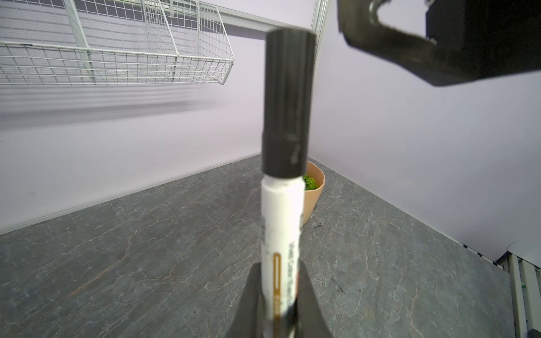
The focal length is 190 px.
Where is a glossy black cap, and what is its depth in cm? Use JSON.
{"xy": [290, 44], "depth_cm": 4.4}
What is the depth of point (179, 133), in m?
0.528
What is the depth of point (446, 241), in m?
0.485
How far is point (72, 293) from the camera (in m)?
0.288
